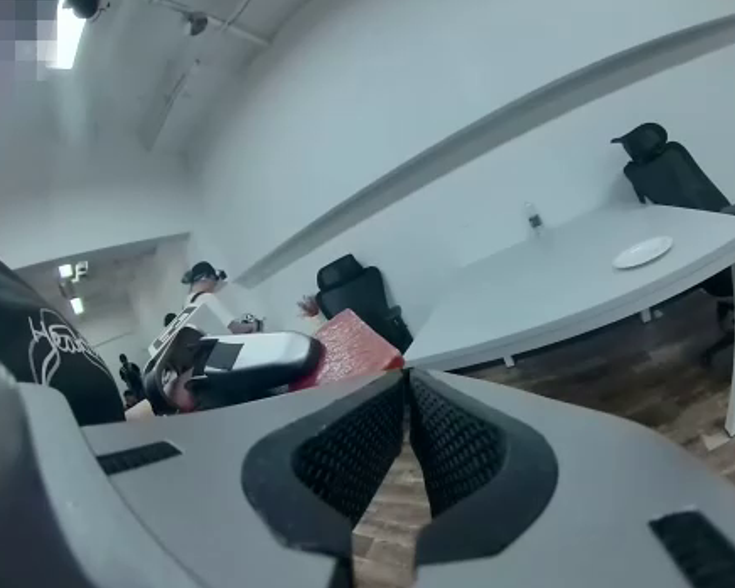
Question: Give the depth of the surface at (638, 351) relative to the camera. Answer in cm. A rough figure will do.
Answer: 87 cm

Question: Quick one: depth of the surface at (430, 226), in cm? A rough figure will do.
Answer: 148 cm

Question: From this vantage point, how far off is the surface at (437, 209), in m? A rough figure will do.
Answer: 1.42 m

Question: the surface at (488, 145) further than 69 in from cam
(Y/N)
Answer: N

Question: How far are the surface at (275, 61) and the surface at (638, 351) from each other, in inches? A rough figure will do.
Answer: 118 in

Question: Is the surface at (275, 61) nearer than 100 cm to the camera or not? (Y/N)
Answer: N

